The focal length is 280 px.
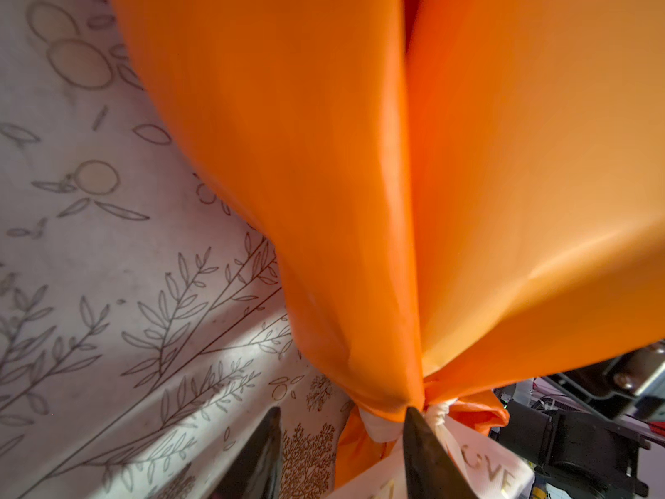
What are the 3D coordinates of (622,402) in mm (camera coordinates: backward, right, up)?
(-124, 139, -68)

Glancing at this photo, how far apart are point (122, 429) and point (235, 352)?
0.037 m

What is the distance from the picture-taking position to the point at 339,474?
0.147 metres

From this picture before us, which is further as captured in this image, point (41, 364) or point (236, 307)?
point (236, 307)

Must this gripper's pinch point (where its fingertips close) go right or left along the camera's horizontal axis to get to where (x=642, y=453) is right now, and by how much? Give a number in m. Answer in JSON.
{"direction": "right", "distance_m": 0.332}

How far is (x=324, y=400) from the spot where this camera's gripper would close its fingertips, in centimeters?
5.6

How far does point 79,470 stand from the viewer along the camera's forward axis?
7.8cm

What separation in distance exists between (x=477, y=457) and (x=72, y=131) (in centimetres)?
15.1

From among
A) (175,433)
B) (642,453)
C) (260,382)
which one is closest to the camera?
(175,433)

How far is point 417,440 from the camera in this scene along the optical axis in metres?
0.073

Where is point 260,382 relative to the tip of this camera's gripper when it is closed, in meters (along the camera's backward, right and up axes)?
(-0.023, -0.033, 0.003)

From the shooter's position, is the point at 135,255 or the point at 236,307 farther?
the point at 236,307

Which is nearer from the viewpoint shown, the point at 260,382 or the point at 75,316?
the point at 75,316

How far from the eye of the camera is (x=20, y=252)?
0.067 m

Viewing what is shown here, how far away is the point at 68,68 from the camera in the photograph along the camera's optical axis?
0.227 ft

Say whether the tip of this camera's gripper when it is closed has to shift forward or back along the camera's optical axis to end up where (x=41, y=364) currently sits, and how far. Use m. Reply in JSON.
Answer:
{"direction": "back", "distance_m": 0.021}

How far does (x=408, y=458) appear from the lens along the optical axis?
3.09 inches

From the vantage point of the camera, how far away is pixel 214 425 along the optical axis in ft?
0.340

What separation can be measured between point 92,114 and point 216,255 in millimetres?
45

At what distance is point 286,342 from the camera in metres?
0.122

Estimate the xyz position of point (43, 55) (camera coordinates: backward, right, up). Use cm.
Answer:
(-6.6, -6.4, 4.0)

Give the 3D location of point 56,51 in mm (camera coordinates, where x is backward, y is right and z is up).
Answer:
(-68, -62, 42)

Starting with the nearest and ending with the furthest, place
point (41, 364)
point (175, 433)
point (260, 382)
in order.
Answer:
point (41, 364) → point (175, 433) → point (260, 382)

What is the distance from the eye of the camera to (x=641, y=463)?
0.273 meters

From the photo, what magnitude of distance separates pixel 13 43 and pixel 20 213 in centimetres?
3.3

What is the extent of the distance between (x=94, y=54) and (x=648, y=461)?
1.670 feet

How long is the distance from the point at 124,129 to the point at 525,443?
48.9cm
